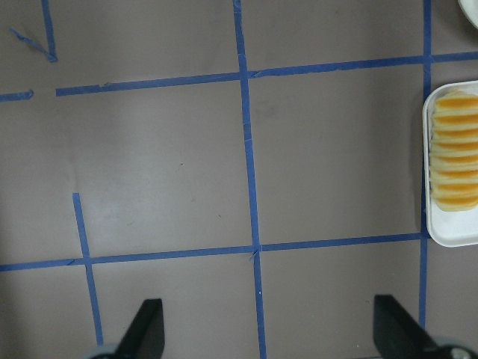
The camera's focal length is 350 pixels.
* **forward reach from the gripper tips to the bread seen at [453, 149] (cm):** 28
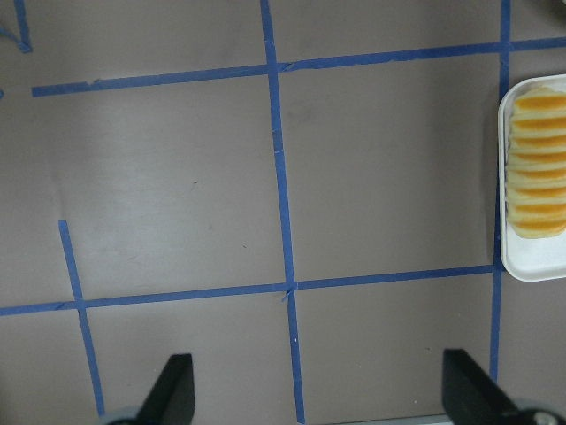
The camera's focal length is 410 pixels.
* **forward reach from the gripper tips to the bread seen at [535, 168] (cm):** 25
